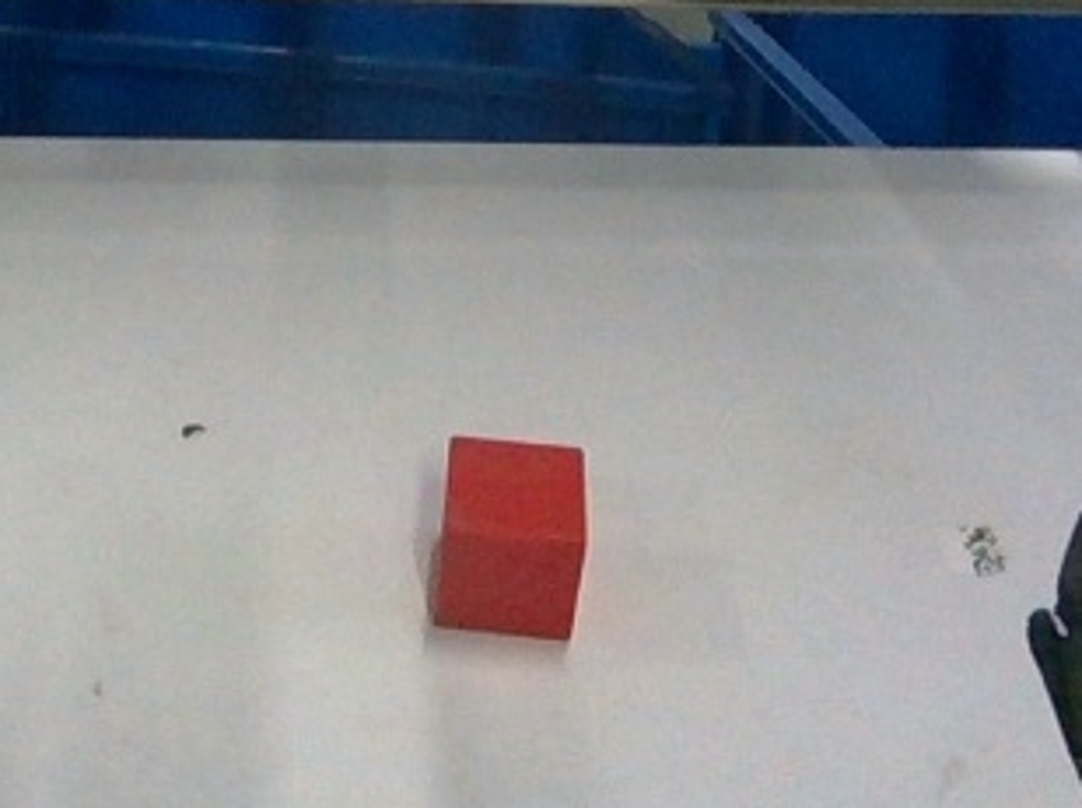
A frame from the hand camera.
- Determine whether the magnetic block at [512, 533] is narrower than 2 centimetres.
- No
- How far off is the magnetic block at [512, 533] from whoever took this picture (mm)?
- About 329 millimetres
